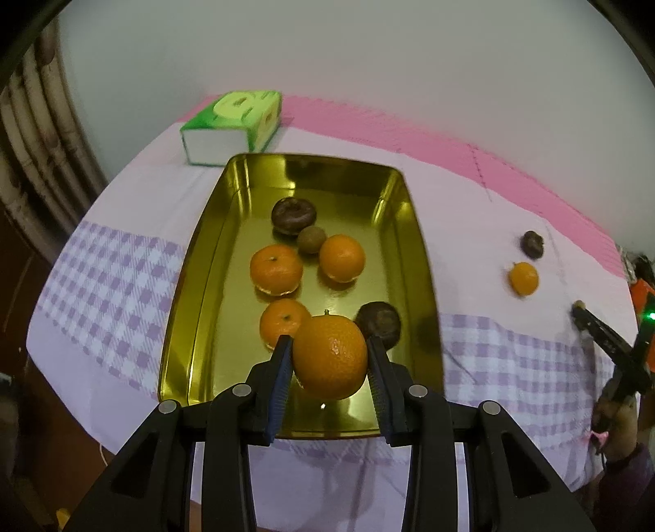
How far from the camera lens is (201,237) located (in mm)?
176

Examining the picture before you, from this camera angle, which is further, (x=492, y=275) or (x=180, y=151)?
(x=180, y=151)

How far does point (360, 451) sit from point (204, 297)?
0.565 ft

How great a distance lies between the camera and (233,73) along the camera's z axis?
0.367m

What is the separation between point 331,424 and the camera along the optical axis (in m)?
0.161

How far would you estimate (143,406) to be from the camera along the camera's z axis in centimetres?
14.3

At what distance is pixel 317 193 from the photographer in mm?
269

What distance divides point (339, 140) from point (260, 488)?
0.419m

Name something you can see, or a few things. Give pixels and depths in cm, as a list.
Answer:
- orange (330, 357): 9.5 cm
- dark fruit (532, 244): 26.5 cm
- green tissue pack (233, 123): 23.3 cm
- gold tray (197, 287): 17.6 cm

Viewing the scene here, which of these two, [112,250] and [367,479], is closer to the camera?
[367,479]

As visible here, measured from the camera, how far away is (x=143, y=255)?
0.672ft

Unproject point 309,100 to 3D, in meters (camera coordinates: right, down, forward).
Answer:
(-0.037, -0.346, 0.404)

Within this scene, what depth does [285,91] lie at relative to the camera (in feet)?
1.321

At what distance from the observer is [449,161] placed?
1.174 feet

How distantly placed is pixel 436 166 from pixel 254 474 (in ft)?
1.431

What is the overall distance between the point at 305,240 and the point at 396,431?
17.7cm

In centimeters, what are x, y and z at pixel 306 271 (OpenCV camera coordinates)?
(-1.9, -0.6, 22.1)

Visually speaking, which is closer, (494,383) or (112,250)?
(494,383)
